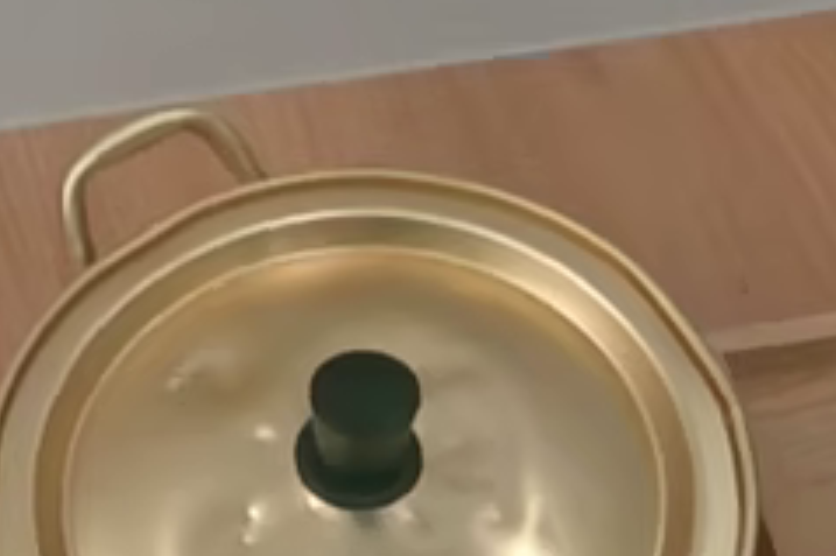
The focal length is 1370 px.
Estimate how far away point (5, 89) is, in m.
0.45
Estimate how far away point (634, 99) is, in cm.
46.8
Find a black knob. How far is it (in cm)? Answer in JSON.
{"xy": [362, 449], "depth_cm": 27.7}
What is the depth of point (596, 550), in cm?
29.1
